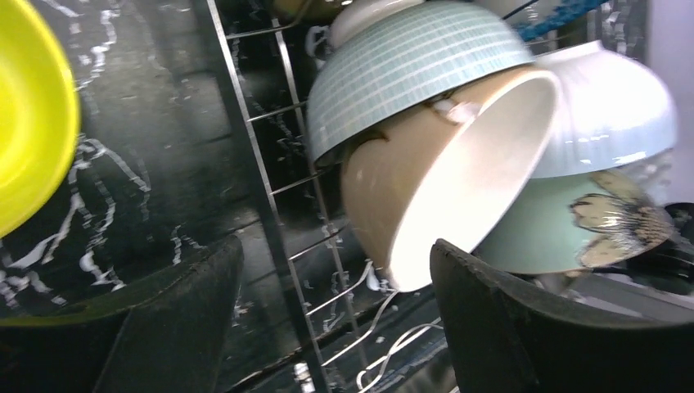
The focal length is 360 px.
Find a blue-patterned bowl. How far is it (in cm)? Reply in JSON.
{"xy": [442, 44], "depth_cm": 12.8}
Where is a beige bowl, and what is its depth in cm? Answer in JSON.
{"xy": [437, 169], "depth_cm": 12.2}
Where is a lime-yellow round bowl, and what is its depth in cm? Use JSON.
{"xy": [39, 101], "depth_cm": 14.6}
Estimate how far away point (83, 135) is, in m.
0.176
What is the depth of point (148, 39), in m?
0.185
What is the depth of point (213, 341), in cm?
11.0
